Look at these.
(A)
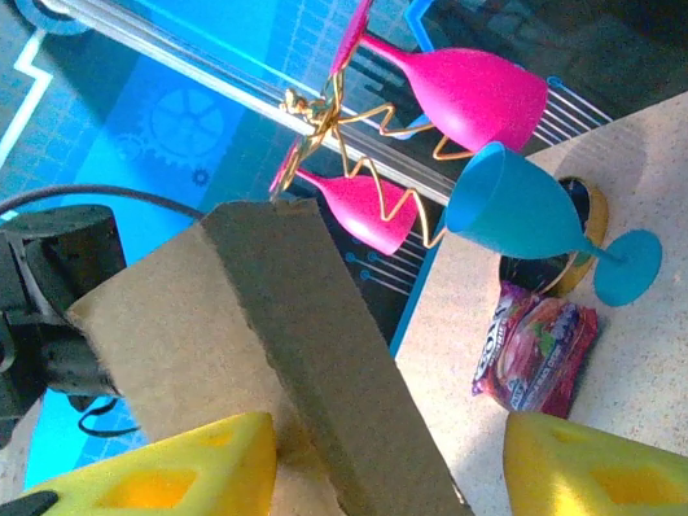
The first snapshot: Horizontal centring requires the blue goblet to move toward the left.
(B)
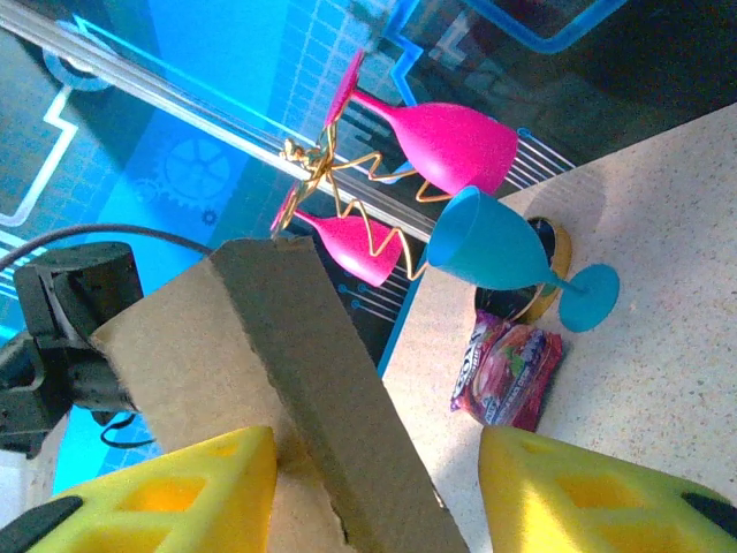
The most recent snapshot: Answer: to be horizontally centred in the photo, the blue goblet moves left.
